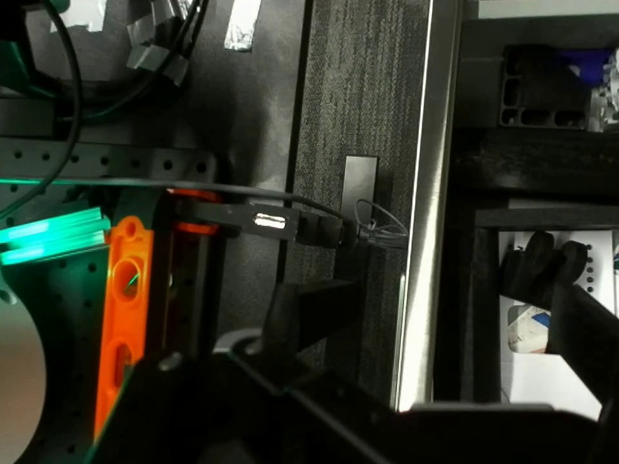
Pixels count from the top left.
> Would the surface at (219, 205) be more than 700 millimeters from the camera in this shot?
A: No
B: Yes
A: No
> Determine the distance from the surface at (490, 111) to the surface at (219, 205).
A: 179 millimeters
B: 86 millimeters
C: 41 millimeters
A: 179 millimeters
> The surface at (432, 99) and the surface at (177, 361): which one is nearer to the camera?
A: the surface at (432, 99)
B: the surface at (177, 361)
B: the surface at (177, 361)
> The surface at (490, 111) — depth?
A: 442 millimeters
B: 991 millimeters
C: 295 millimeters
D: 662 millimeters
C: 295 millimeters
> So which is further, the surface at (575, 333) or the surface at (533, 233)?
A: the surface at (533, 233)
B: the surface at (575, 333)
A: the surface at (533, 233)
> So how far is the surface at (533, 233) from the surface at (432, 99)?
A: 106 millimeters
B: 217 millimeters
A: 106 millimeters
